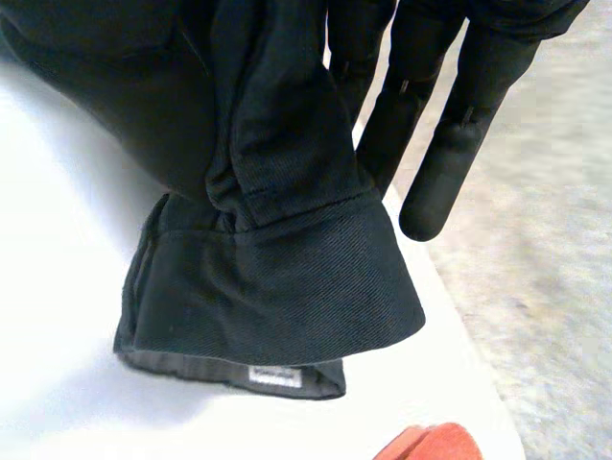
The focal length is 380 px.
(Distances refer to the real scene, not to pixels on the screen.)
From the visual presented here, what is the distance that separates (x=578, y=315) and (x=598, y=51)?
366mm

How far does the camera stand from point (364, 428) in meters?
0.40

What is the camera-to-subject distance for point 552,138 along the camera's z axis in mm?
550

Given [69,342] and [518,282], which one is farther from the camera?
[518,282]

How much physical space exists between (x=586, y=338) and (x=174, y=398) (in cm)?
56.7

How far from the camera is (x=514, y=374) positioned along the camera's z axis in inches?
24.32

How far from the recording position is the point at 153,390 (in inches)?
11.13

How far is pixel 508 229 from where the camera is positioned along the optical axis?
23.65 inches

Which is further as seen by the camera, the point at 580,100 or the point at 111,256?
the point at 580,100

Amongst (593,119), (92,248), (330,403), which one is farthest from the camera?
(593,119)

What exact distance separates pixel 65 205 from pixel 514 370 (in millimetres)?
669

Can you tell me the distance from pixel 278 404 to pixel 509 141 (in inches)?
20.24

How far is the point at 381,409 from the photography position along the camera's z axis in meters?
0.43

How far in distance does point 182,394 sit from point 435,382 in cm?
37.5

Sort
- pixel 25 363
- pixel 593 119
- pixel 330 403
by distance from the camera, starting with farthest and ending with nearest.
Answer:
pixel 593 119
pixel 330 403
pixel 25 363

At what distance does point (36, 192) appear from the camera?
28.9cm

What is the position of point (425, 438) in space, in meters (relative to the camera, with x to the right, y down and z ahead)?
(0.129, 0.225, 0.409)

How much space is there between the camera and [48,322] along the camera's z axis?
10.17 inches

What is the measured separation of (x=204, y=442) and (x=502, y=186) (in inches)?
21.73

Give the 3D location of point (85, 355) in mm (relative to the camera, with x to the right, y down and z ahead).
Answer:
(-156, 89, 264)

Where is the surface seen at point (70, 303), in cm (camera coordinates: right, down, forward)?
(-17.1, 5.4, 27.1)

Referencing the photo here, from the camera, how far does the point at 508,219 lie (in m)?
0.60
